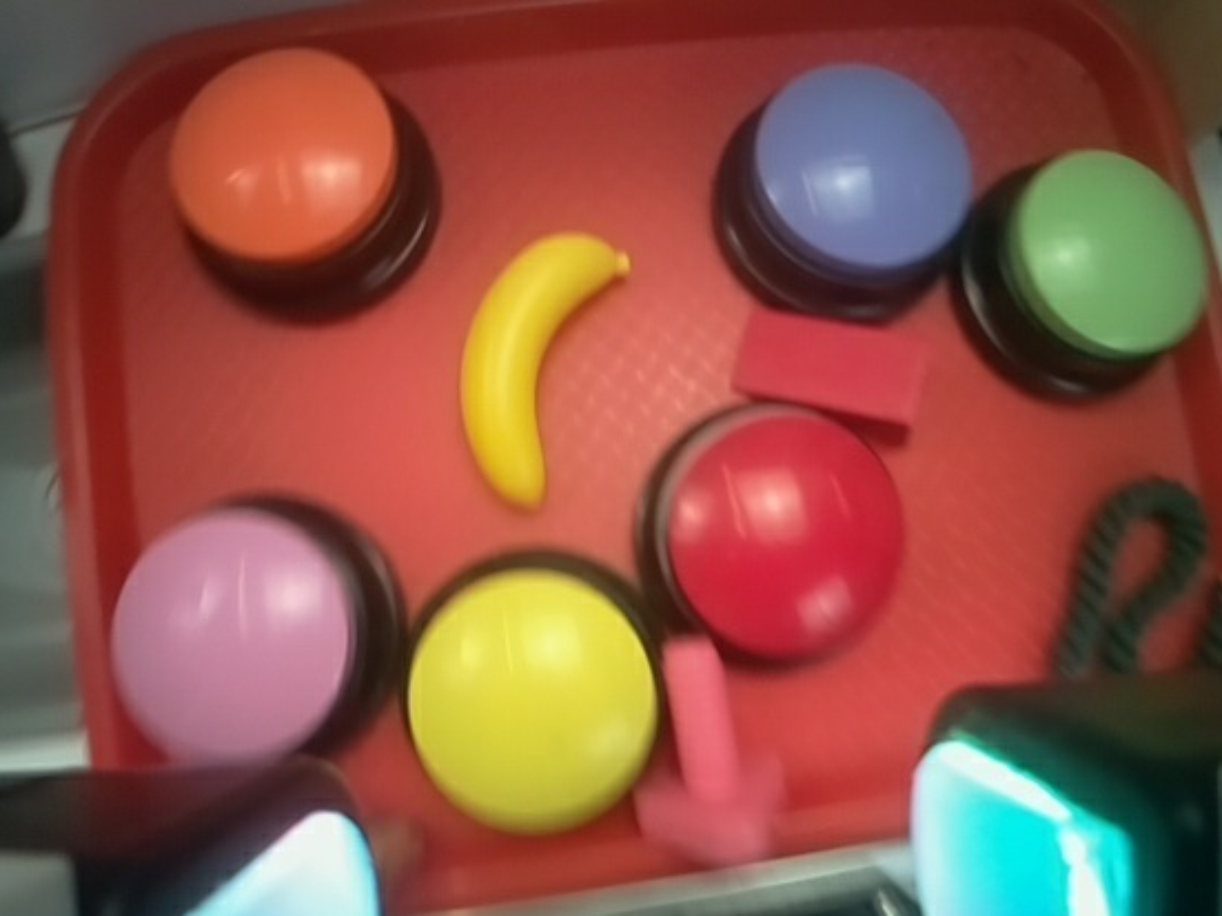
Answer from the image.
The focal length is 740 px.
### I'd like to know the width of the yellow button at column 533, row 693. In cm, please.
about 7.2 cm

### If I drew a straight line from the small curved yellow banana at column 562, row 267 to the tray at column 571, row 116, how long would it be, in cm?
about 6.8 cm

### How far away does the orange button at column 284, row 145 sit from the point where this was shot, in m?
about 0.213 m

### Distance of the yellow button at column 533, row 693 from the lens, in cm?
about 20.7 cm

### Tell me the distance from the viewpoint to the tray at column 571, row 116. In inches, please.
about 10.0 in

